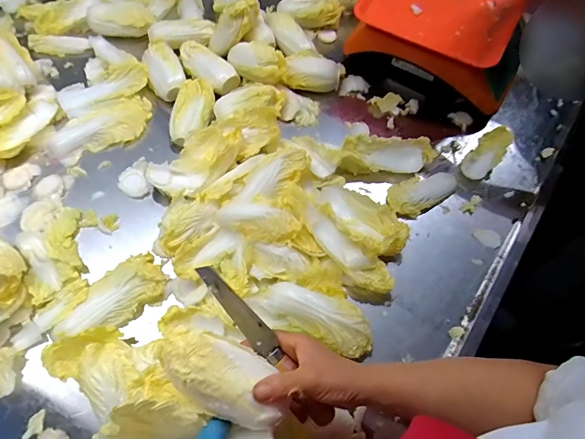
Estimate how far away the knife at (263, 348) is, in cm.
39.3
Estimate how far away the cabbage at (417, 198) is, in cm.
58.3
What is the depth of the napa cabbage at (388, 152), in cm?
60.1
